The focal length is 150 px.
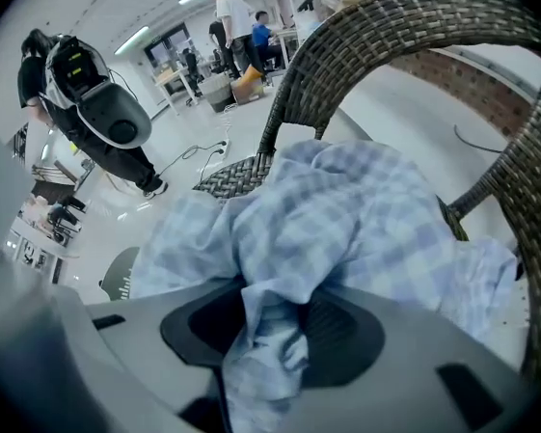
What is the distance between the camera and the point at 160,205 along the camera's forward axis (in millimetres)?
859

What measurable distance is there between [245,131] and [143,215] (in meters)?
1.016

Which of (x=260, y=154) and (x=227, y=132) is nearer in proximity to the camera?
(x=260, y=154)

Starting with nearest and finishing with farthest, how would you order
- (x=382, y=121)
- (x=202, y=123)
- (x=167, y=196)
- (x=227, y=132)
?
(x=382, y=121) < (x=167, y=196) < (x=227, y=132) < (x=202, y=123)

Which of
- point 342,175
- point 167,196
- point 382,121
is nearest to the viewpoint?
point 342,175

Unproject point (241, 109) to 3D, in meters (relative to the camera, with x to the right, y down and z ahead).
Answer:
(-0.327, -1.185, 1.363)

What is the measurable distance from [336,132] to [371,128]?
314mm

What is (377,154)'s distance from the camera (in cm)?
11.1

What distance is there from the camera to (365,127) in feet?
1.759

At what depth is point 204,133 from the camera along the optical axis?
1253 mm

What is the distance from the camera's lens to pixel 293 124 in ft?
3.099

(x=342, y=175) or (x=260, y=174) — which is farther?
(x=260, y=174)

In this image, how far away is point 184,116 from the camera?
1998 mm

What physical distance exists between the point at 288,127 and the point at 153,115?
18.202 feet

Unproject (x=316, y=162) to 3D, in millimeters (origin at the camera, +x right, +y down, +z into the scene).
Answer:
(41, -48, 120)

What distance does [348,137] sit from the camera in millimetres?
749

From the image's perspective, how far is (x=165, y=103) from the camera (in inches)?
152.04

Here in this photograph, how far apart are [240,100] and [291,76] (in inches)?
71.37

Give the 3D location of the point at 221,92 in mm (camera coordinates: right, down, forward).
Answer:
(-573, -1416, 1289)

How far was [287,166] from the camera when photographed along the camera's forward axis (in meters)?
0.115

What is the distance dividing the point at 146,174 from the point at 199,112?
1691 mm

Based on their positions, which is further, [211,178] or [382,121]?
[382,121]

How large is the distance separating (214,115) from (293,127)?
1207 millimetres
